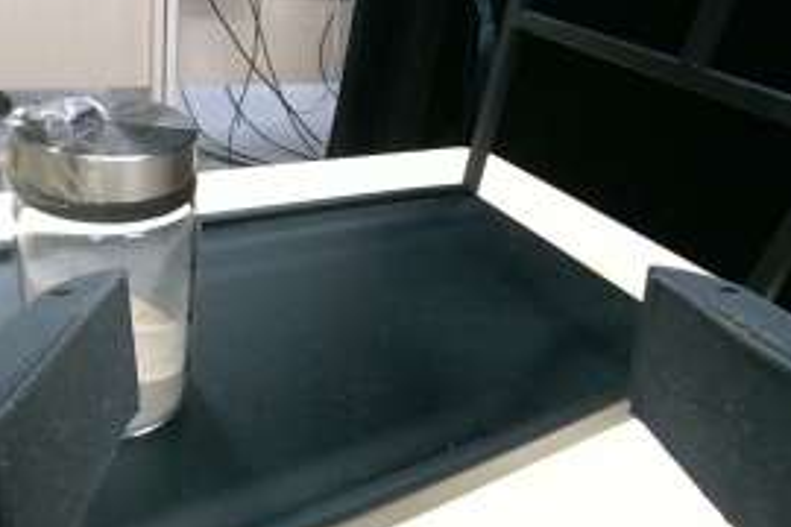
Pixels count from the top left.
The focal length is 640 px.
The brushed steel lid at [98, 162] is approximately 5.3 centimetres in width.
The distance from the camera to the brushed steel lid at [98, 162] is 17.0 centimetres.
